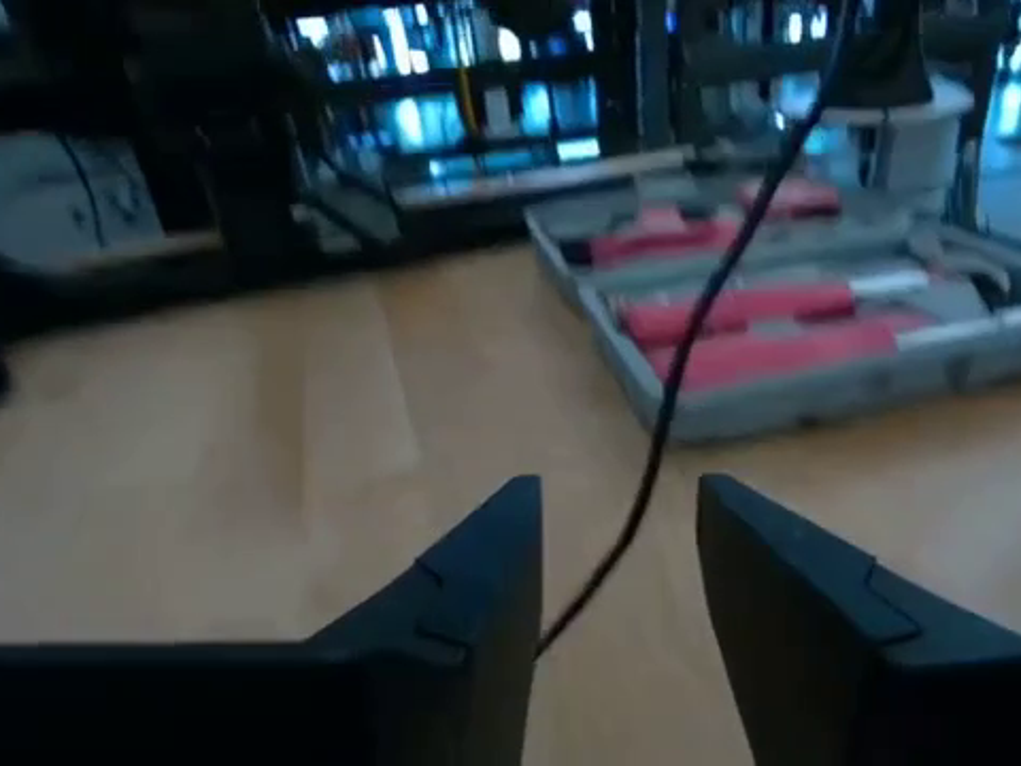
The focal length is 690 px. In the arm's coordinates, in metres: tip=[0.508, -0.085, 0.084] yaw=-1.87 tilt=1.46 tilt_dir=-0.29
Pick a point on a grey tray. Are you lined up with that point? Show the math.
Grey tray: pixel (834, 392)
Going straight down, the gripper lands: below the image
Gap right in the image ≈ 0.085 m
Gap up in the image ≈ 0.134 m
Image right, in the arm's axes = (cos(yaw), sin(yaw)) = (cos(-1.87), sin(-1.87)) = (-0.295, -0.956)
Image up, in the arm's axes = (-sin(yaw), cos(yaw)) = (0.956, -0.295)
Move = gap right × image right + gap up × image up = 0.085 × (-0.295, -0.956) + 0.134 × (0.956, -0.295) = (0.103, -0.121) m
Target = tip + move = (0.508, -0.085) + (0.103, -0.121) = (0.611, -0.206) m
Length of the move = √(0.103² + (-0.121)²) = 0.159 m
Lined up (within 0.02 m)? 0.159 ≥ 0.02, so no
